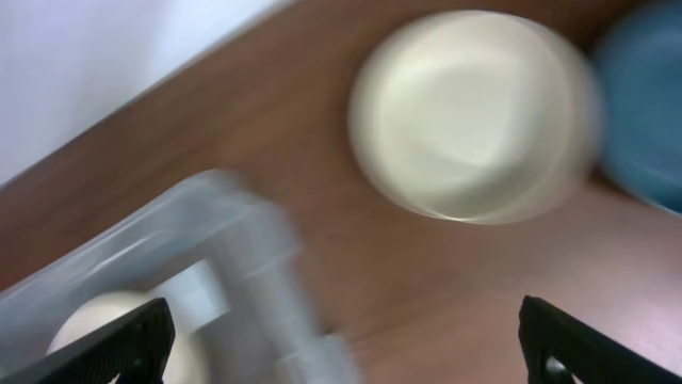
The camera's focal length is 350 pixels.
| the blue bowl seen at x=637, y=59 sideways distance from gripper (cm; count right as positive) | 28.8 |
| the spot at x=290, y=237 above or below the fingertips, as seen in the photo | above |
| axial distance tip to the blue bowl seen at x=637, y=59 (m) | 0.285 |
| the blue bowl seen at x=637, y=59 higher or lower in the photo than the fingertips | higher |
